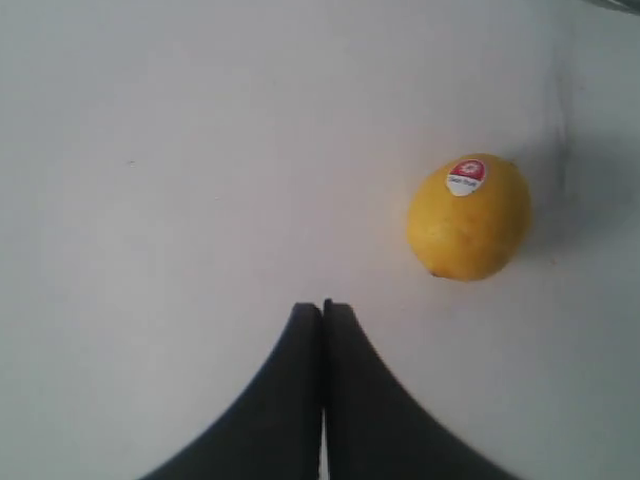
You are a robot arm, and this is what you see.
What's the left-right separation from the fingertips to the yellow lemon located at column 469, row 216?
6.8 centimeters right, more or less.
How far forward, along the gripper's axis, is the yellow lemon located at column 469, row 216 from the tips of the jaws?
Approx. 11.6 centimeters.
